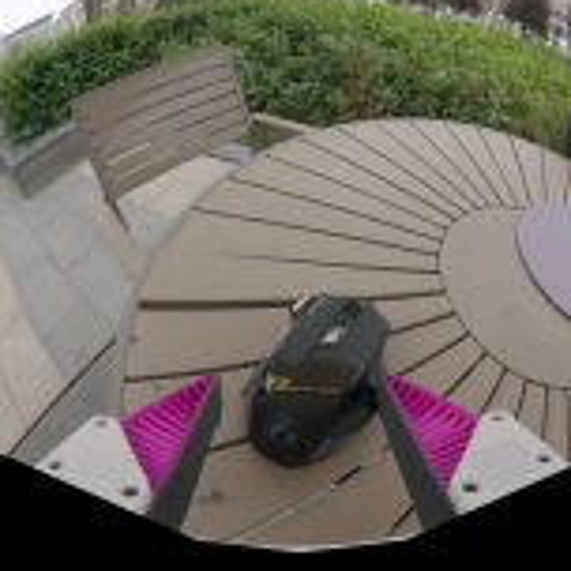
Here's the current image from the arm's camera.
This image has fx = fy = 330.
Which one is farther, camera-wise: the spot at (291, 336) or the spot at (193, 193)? The spot at (193, 193).
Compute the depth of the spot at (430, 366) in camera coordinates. 224 mm.
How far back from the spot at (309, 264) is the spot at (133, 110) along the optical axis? 390 mm.
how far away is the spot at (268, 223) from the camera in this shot 348 mm.
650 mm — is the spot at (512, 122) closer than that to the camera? No.
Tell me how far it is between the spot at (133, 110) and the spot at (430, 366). 853 mm.
